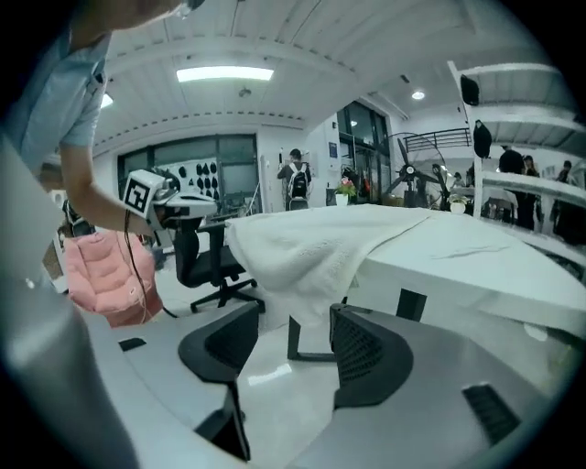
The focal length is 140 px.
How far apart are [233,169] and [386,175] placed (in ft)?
19.88

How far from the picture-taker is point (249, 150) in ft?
9.93

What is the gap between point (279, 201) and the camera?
286.4 cm

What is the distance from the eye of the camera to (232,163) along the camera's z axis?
2.94 m

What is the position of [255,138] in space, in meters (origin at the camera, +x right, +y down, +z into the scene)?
(-0.947, -2.456, 2.985)

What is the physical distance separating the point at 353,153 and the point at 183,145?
16.615 ft

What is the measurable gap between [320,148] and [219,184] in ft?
9.16

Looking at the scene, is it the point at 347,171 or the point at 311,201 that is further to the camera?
the point at 347,171

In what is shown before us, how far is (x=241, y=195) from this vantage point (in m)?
3.16

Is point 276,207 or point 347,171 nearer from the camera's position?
point 276,207

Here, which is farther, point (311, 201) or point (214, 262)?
point (311, 201)

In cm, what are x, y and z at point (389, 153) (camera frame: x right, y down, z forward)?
(428.5, -372.7, 491.2)

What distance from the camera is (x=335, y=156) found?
3632mm

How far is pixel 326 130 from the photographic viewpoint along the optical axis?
3330 mm

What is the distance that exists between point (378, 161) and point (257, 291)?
633.8 centimetres

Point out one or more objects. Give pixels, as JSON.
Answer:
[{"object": "towel", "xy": [302, 247]}]

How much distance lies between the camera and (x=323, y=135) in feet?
10.92

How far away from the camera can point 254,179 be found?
10.569 feet
